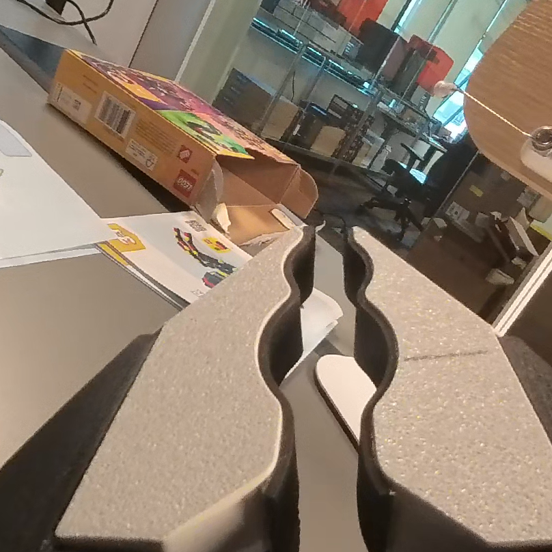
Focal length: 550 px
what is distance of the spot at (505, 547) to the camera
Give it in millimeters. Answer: 61 millimeters
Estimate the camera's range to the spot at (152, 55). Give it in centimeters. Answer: 353.8 centimeters
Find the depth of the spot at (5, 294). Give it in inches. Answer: 9.4 inches
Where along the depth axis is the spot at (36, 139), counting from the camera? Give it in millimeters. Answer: 386 millimeters
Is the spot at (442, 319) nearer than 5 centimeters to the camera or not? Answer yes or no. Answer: no
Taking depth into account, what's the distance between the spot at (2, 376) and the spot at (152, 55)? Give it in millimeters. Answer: 3674 millimeters
